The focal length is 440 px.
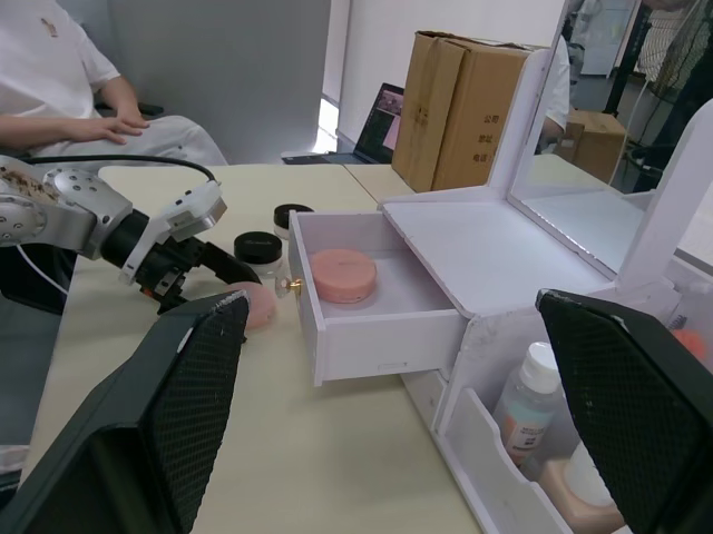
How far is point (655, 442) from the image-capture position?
0.215ft

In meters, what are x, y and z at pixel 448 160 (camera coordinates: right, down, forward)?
(0.140, -0.153, 0.666)

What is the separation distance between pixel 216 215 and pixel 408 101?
49.9cm

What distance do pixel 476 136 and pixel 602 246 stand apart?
37.8 cm

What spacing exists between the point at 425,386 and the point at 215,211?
21.0 centimetres

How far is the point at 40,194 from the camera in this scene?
327 mm

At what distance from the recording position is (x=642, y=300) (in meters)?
0.299

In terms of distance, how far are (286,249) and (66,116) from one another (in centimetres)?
89.7

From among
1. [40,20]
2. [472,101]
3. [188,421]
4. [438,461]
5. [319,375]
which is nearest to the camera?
[188,421]

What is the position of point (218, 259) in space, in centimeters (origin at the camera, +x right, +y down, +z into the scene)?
(-12.8, -0.2, 40.8)

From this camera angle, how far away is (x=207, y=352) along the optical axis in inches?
3.03

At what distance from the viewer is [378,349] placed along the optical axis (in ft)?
0.865

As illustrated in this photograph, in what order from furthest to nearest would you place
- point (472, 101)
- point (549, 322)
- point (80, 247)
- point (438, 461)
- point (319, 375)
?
1. point (472, 101)
2. point (80, 247)
3. point (438, 461)
4. point (319, 375)
5. point (549, 322)

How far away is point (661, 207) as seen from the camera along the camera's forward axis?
0.255m

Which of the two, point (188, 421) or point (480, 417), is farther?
point (480, 417)

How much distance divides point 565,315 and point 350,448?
252mm

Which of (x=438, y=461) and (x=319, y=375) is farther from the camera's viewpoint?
(x=438, y=461)

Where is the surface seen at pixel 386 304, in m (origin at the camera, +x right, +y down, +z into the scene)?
(0.022, 0.032, 0.330)

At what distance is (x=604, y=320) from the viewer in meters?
0.078

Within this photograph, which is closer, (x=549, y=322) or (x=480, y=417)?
(x=549, y=322)

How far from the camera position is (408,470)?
0.299 meters

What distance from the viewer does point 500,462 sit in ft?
0.809

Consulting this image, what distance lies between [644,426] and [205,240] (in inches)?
19.81
